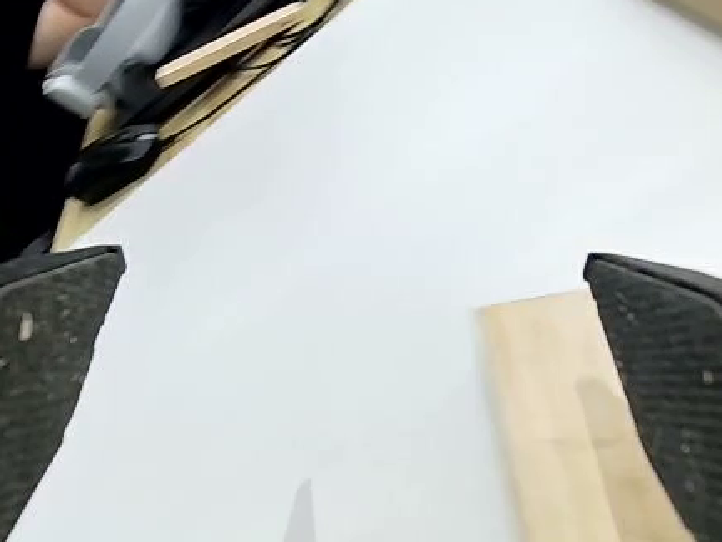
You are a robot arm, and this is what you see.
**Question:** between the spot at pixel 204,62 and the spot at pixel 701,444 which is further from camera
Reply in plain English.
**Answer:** Of the spot at pixel 204,62 and the spot at pixel 701,444, the one farther from the camera is the spot at pixel 204,62.

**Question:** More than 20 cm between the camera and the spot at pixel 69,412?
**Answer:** No.

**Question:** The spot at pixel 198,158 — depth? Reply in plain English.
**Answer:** The spot at pixel 198,158 appears at a camera distance of 40.1 cm.

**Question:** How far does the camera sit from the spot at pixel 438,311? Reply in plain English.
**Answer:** Along the camera's viewing axis, the spot at pixel 438,311 is 18.9 cm out.

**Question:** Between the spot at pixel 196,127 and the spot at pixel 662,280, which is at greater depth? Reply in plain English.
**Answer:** Looking at the spot at pixel 196,127 and the spot at pixel 662,280, the one further back is the spot at pixel 196,127.

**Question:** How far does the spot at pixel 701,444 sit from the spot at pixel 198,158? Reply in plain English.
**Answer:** Taking depth into account, the spot at pixel 198,158 and the spot at pixel 701,444 are 39.3 cm apart.

